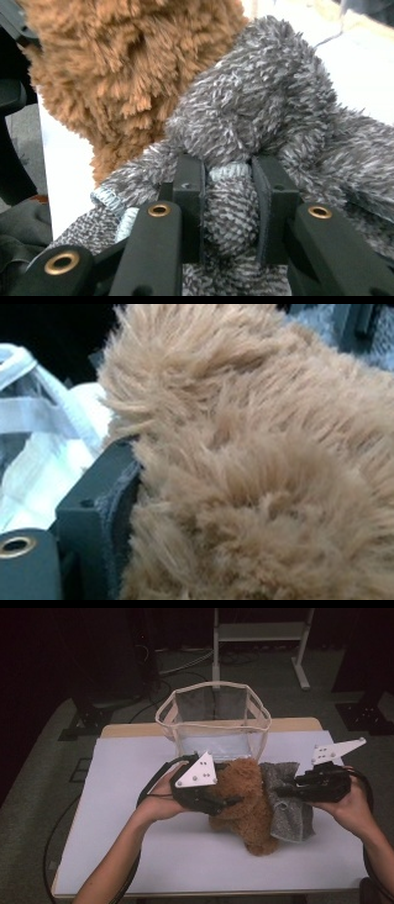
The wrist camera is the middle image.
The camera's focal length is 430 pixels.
**What's the distance to the fur seen at (297, 490) from the camera position? A rough figure will do.**
7 cm

**Can you tell how far the surface at (41, 543) is from the camera? A rough figure will do.**
7 cm

**Depth reading at the surface at (150, 479)? A rough figure will do.**
8 cm

**I'd like the distance from the camera to the surface at (199, 340). A rough figure will do.**
9 cm

**Need depth of the surface at (356, 309) from the camera. A rough figure will do.**
16 cm

**Please tell me the depth of the surface at (292, 456) as seen from the camera. A rough figure will do.**
7 cm

**Depth of the surface at (292, 365) from the viewer? A rough figure will do.**
8 cm

**Could you work out the distance between the fur seen at (297, 490) and the surface at (150, 479)? A rough figure will do.**
3 cm

